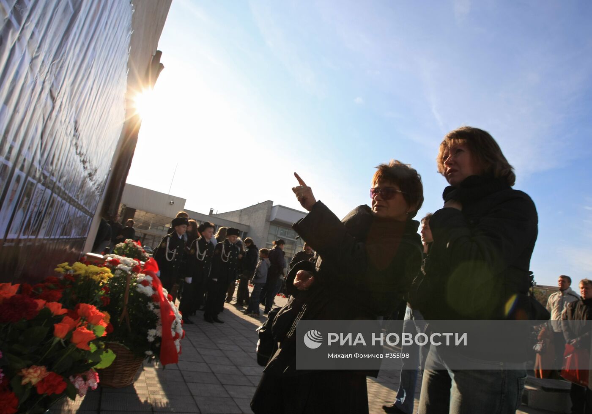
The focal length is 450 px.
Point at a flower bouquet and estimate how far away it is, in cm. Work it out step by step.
Location: (141, 310)
Endpoints: (117, 255), (164, 363)
Span in the image = sqrt((164 - 117)^2 + (363 - 255)^2) = 118 px
Real span: about 69.9 cm
Depth = focal length * real span / span in the image = 450 * 69.9 / 118 = 266.6 cm
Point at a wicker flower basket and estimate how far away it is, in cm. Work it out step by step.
Location: (120, 367)
Endpoints: (110, 387), (128, 349)
Span in the image = sqrt((128 - 110)^2 + (387 - 349)^2) = 42 px
Real span: about 24.8 cm
Depth = focal length * real span / span in the image = 450 * 24.8 / 42 = 265.7 cm
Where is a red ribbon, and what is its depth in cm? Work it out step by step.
Location: (165, 316)
Endpoints: (151, 257), (172, 363)
Span in the image = sqrt((172 - 151)^2 + (363 - 257)^2) = 108 px
Real span: about 63.5 cm
Depth = focal length * real span / span in the image = 450 * 63.5 / 108 = 264.6 cm
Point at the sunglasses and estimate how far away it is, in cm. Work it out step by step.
Location: (385, 192)
Endpoints: (370, 192), (405, 192)
Span in the image = 405 - 370 = 35 px
Real span: about 14.2 cm
Depth = focal length * real span / span in the image = 450 * 14.2 / 35 = 182.6 cm
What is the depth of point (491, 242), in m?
1.477
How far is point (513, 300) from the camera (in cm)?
151.7
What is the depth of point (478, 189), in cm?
166.0
